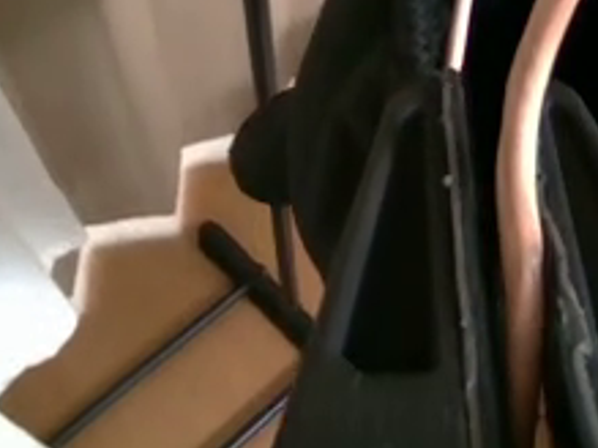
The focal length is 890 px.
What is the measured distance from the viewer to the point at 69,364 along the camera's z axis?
128.1cm

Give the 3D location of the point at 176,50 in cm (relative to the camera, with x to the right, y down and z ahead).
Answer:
(-16.4, -23.7, 123.1)

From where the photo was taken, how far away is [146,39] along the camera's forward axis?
1147 mm

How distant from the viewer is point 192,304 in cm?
131.8

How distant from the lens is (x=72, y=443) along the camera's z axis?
121.8 cm

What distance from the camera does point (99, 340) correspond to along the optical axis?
51.06 inches

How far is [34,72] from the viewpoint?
103.6cm

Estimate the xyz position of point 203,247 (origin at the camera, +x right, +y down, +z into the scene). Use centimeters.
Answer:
(-13.7, 3.0, 135.9)

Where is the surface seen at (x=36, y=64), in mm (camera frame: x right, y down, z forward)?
(-288, -180, 1028)

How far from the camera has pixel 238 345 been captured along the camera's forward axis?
1277mm

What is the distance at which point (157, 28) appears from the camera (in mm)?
1187

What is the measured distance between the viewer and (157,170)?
127.3cm
